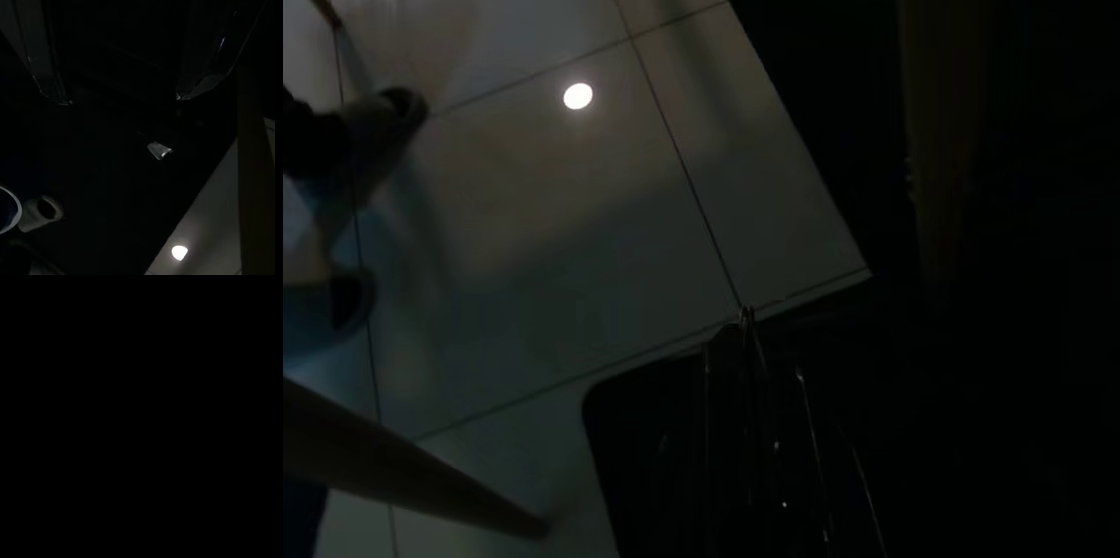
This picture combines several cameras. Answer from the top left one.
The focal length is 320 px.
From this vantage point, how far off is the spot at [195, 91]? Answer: Approx. 10.4 centimeters
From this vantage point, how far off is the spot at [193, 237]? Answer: Approx. 91.5 centimeters
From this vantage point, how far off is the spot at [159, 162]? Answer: Approx. 81.0 centimeters
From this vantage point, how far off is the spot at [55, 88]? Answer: Approx. 8.8 centimeters
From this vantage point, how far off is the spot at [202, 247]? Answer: Approx. 91.9 centimeters
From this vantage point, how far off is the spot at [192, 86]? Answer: Approx. 10.2 centimeters
